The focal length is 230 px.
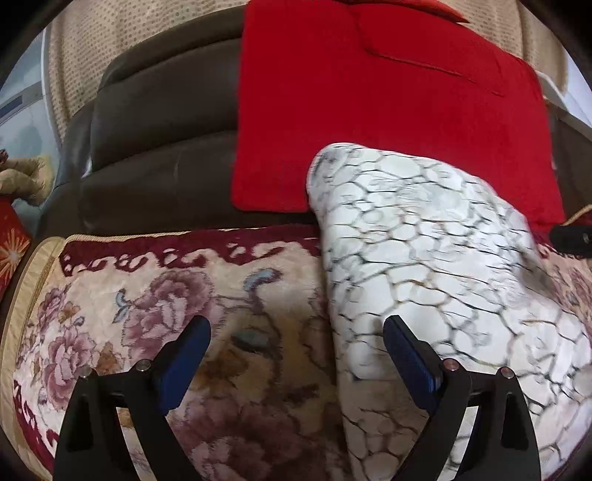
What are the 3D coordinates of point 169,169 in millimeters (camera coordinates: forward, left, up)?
(388, 255, 170)

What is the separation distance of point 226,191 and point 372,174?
10.73 inches

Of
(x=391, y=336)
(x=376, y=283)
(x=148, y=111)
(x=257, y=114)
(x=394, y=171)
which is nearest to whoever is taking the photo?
(x=391, y=336)

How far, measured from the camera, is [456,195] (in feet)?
0.539

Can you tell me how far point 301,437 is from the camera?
0.116 m

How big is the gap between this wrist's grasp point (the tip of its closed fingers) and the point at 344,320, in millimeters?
35

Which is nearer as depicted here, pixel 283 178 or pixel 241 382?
pixel 241 382

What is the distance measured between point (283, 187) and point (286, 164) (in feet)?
0.111

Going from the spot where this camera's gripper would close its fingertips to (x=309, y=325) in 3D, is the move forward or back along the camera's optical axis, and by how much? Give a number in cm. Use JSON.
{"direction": "forward", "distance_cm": 5.5}

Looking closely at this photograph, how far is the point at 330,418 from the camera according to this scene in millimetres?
125

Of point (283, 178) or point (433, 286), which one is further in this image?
point (283, 178)

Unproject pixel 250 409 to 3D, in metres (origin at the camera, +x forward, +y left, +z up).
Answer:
(0.135, 0.033, -0.113)

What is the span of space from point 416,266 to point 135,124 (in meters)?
0.605

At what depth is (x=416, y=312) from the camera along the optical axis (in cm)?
11.7

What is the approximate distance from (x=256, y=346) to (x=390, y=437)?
12.5 cm

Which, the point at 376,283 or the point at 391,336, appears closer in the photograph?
the point at 391,336

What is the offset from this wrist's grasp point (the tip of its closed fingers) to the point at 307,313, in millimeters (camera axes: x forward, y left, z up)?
(64, -11, -17)

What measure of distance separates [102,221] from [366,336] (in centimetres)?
61.6

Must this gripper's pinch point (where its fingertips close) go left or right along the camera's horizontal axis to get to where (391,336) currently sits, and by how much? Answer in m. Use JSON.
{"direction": "right", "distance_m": 0.047}

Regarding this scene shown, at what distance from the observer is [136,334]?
19.6 cm

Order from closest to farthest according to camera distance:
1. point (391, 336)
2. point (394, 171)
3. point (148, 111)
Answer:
point (391, 336) < point (394, 171) < point (148, 111)

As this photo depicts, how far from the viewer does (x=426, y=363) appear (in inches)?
2.72

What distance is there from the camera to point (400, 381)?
0.097m

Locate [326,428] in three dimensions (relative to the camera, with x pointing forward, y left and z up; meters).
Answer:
(0.120, -0.021, -0.118)

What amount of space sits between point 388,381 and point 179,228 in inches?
17.06

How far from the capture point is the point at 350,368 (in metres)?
0.119

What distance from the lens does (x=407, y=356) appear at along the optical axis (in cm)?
8.0
